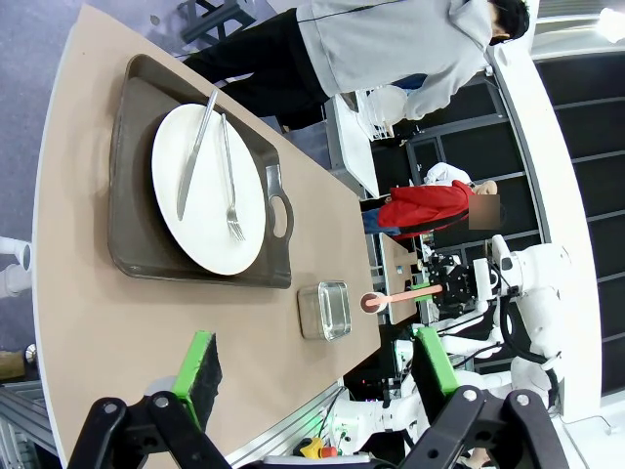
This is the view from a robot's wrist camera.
How much deeper does the spot at pixel <545, 32> sit in the image than the spot at pixel <74, 406>?
Answer: Roughly 319.1 cm.
Looking at this photo, what's the depth of the spot at pixel <311, 384>?
Answer: Roughly 69.9 cm.
Of the spot at pixel <284, 403> and the spot at pixel <256, 86>, which one is farther from the camera?
Answer: The spot at pixel <256, 86>.
Straight-line distance, the spot at pixel <284, 403> to the spot at pixel <311, 384>?
Answer: Roughly 11.9 cm.
How far off is the spot at pixel <614, 219> from whoever took this picture?
Answer: Roughly 328.3 cm.
Is the camera more than 430 cm away from the spot at pixel <381, 243>? (yes/no)
Answer: No.
